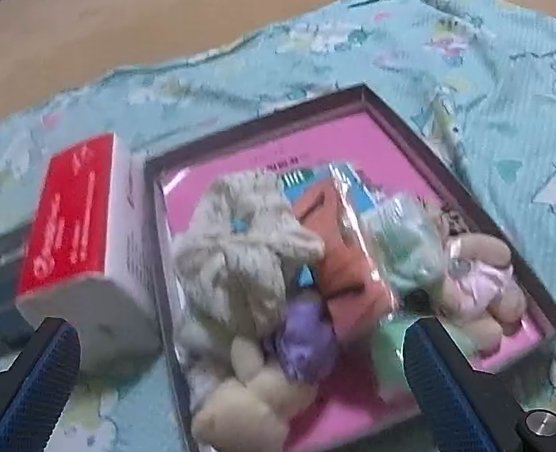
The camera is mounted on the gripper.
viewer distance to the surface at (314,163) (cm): 43.6
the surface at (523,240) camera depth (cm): 32.3
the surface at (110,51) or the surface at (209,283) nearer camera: surface at (209,283)
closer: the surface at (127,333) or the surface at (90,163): surface at (127,333)
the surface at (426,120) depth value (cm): 44.2
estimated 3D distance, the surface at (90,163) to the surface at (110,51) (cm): 48.0
